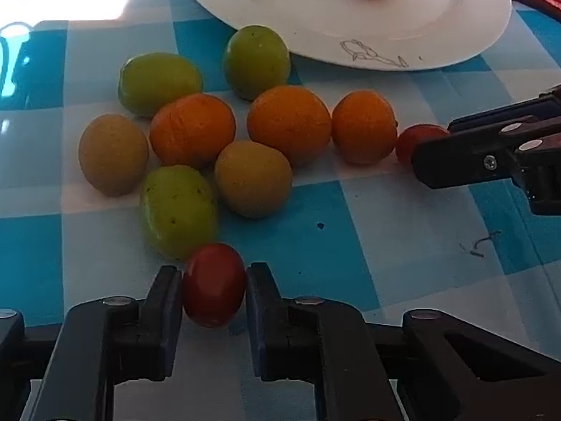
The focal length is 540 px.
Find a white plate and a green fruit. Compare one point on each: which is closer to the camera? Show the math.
White plate: at (451, 8), depth ≈ 28.2 cm
Green fruit: at (180, 209), depth ≈ 18.0 cm
Depths: 18.0 < 28.2
Answer: green fruit
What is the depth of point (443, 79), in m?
0.255
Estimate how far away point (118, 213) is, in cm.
20.3
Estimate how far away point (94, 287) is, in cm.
18.3
